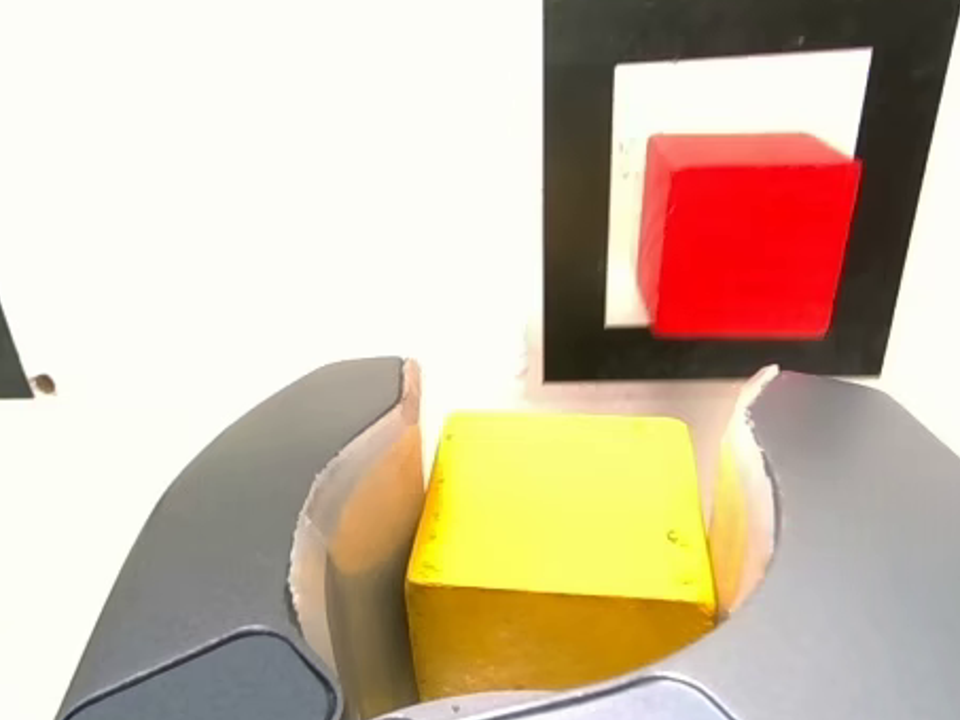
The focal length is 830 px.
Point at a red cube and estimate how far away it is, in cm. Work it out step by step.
Location: (749, 214)
Opposite edges: (749, 136), (749, 337)
Size in the image = 337 - 136 = 201 px
Actual size ≈ 4.8 cm
Distance = focal length × actual size / size in the image = 830 × 4.8 / 201 = 19.8 cm
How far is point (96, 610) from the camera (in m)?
0.324
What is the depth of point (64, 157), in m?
0.236
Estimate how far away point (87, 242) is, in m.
0.248
